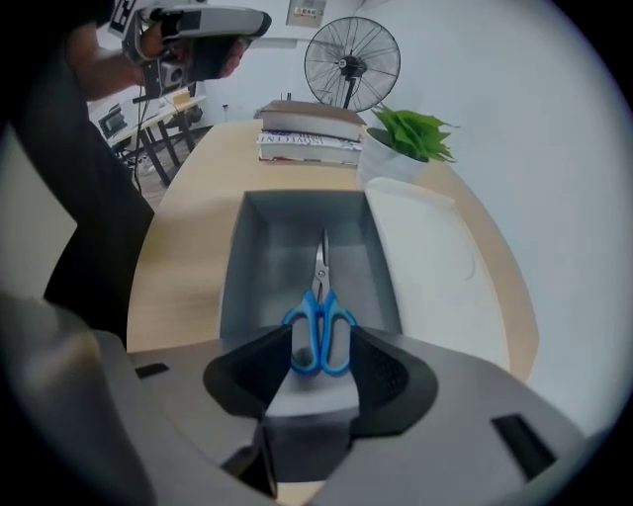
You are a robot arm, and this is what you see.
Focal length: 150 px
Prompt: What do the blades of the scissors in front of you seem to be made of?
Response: Shiny metal

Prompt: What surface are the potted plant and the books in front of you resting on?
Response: They are on a light wood-coloured table with a rounded edge.

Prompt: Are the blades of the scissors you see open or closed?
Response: Closed

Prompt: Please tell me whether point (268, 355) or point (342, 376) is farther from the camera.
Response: point (342, 376)

